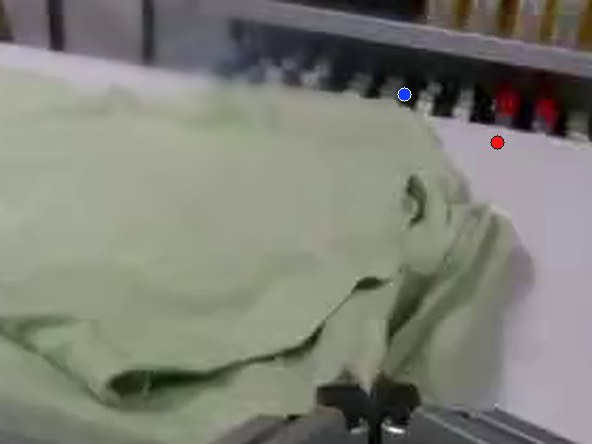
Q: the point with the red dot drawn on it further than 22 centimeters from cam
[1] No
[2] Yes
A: [2]
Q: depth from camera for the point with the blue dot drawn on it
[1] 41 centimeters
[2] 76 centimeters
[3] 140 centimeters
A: [3]
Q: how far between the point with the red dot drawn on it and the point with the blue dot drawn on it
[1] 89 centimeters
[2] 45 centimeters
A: [1]
